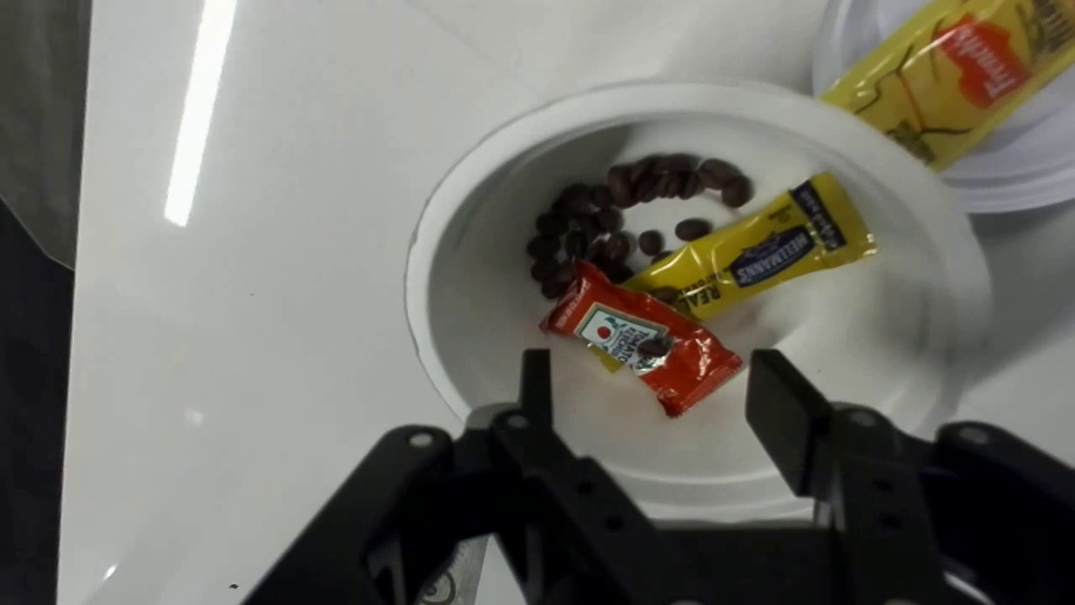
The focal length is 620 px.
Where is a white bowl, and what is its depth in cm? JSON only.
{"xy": [875, 322], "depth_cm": 18.5}
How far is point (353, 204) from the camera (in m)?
0.233
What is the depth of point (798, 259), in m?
0.181
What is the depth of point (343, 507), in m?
0.098
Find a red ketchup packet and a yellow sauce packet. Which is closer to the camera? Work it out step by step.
Red ketchup packet: at (606, 313), depth: about 21.0 cm
Yellow sauce packet: at (808, 236), depth: about 17.7 cm
Compare the depths: 17.7 < 21.0
Answer: yellow sauce packet
